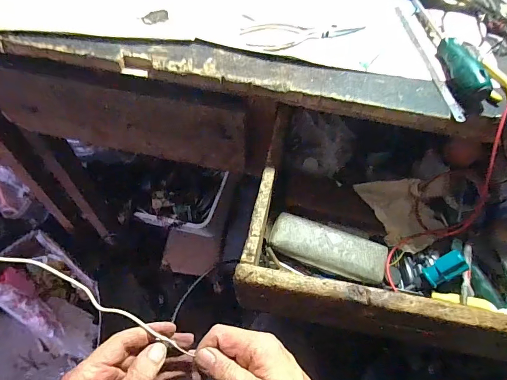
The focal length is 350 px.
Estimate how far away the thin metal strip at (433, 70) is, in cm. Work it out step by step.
Opposite edges: (399, 6), (462, 122)
True size ≈ 15.8 cm
Size in pixels = sqrt((462 - 399)^2 + (122 - 6)^2) = 132 px
Distance = focal length * true size / size in pixels = 350 * 15.8 / 132 = 41.9 cm
